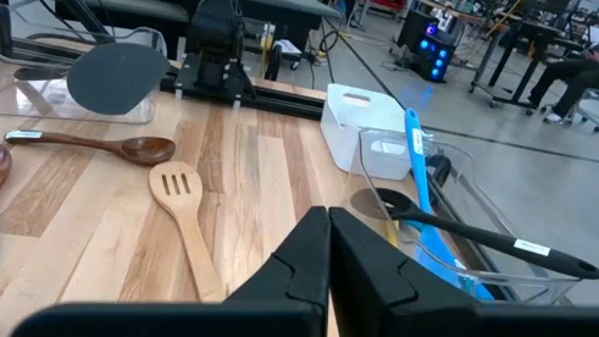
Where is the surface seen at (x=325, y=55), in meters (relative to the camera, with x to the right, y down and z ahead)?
(0.276, -1.229, 4.293)

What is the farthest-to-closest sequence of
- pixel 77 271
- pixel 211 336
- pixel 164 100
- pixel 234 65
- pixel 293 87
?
pixel 293 87 > pixel 234 65 > pixel 164 100 > pixel 77 271 > pixel 211 336

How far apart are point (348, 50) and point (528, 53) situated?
2.21 meters

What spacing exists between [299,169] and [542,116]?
5092 mm

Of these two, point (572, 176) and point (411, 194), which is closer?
point (411, 194)

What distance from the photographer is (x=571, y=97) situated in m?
4.38

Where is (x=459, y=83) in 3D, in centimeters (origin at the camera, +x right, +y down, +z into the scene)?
(204.9, -109.1, 510.3)

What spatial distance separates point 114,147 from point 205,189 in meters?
0.14

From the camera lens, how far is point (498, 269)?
1.632 ft

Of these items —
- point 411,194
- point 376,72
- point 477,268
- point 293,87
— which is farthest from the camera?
point 376,72

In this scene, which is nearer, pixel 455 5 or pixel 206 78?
pixel 206 78

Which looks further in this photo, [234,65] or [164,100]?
[234,65]

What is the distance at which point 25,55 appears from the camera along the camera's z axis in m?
0.65

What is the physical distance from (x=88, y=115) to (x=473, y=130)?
371.1 cm

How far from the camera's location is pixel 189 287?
37.4 cm

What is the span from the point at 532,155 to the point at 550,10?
70.40 inches

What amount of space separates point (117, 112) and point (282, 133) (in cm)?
29.4

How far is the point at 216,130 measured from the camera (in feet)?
2.13

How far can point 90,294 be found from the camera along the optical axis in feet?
1.11

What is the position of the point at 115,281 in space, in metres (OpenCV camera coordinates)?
(-0.166, 0.102, 0.357)

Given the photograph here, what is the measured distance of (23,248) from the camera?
0.36 meters

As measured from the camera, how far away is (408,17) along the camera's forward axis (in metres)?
5.04

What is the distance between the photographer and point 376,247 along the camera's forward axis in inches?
3.06
